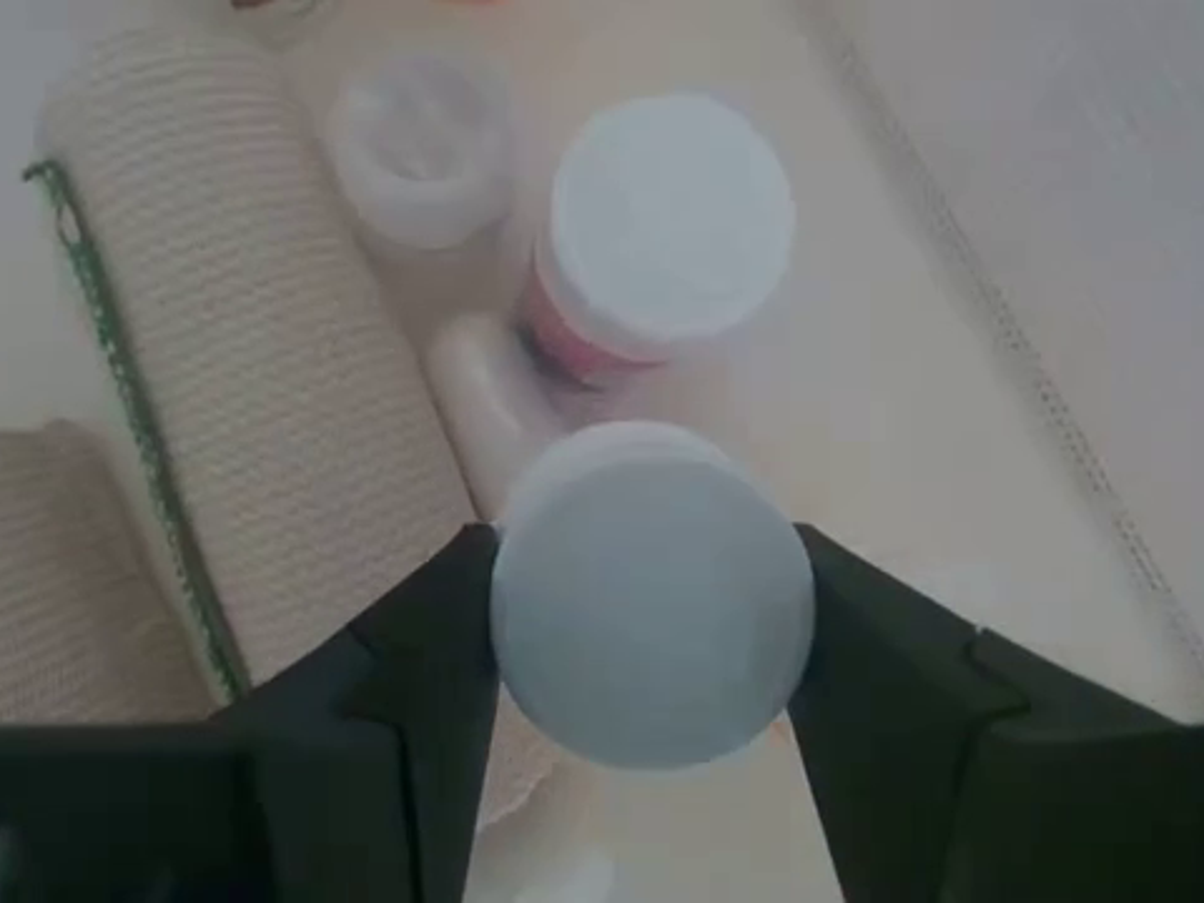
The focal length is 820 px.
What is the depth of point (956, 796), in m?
0.062
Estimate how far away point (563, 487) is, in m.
0.089
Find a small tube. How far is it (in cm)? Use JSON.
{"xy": [415, 126], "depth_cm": 17.9}
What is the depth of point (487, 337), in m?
0.185
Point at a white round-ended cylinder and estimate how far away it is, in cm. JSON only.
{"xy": [653, 623], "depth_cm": 8.8}
